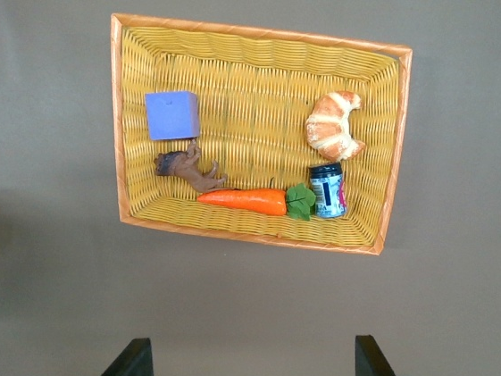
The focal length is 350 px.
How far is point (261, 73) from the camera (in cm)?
51.2
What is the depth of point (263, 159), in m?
0.542
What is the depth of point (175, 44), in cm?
47.5
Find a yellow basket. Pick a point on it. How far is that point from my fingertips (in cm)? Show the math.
Where the fingertips would meet: at (255, 341), depth ≈ 16.4 cm
Yellow basket: at (259, 79), depth ≈ 51.4 cm
Ahead = object depth - fingertip depth = 51.4 - 16.4 = 35.0 cm
Right of the fingertips ≈ -1.7 cm
Down from the fingertips ≈ -26.2 cm
Distance = √(ahead² + right² + down²) = √(35.0² + (-1.7)² + (-26.2)²) = 43.8 cm
